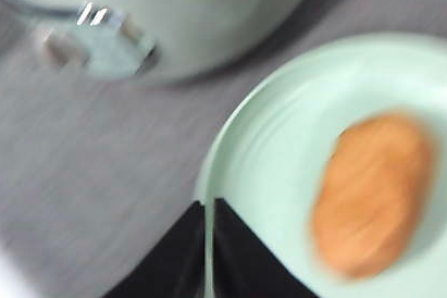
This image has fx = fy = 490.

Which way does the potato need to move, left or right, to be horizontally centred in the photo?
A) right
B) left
B) left
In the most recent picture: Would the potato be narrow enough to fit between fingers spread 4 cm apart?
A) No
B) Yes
A) No
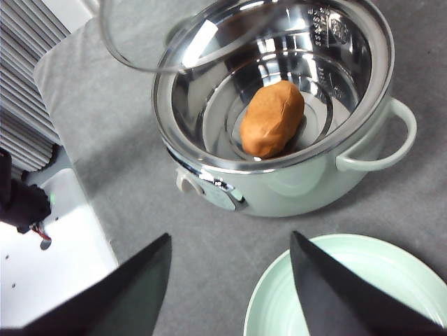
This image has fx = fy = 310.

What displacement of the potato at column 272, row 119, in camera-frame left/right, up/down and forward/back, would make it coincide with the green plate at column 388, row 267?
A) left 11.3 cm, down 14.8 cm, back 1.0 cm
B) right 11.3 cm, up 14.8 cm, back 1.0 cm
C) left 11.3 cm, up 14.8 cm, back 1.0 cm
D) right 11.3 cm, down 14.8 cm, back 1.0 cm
D) right 11.3 cm, down 14.8 cm, back 1.0 cm
